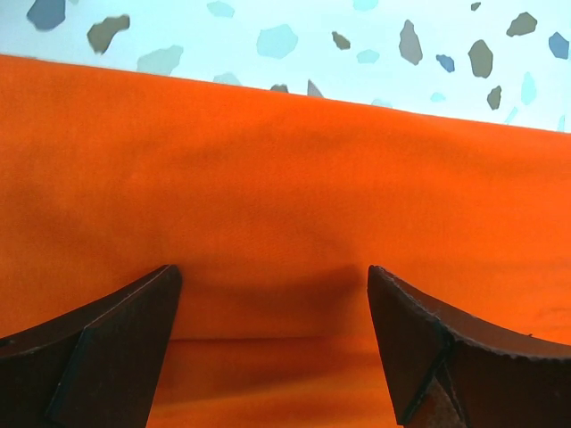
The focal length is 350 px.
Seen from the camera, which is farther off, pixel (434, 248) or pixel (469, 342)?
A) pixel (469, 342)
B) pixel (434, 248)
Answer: B) pixel (434, 248)
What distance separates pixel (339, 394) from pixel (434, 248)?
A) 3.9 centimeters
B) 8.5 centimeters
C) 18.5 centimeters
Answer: B) 8.5 centimeters
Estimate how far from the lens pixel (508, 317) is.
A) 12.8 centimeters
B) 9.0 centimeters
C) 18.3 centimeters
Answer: C) 18.3 centimeters
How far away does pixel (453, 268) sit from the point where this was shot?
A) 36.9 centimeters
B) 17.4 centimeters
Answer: B) 17.4 centimeters
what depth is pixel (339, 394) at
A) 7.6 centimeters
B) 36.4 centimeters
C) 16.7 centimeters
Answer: C) 16.7 centimeters
